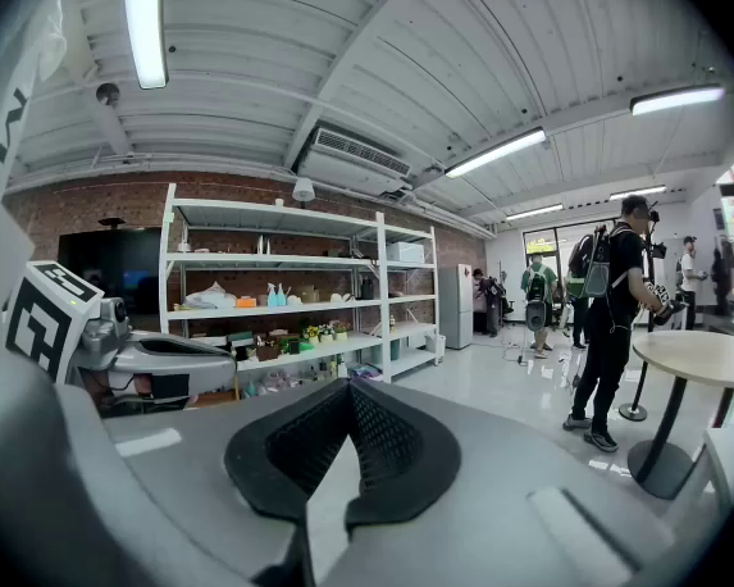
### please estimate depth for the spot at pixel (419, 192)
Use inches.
~130.0 in.

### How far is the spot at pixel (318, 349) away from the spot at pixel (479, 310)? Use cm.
~414.4 cm.

